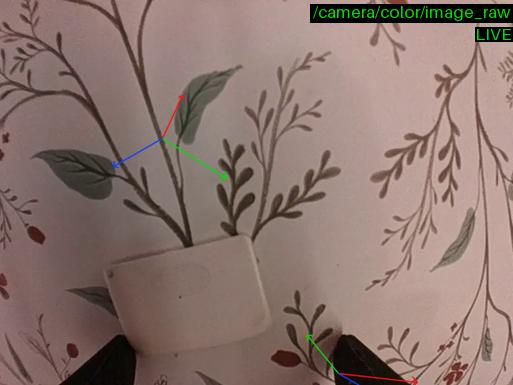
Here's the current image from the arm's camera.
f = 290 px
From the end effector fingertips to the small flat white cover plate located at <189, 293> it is 1 in.
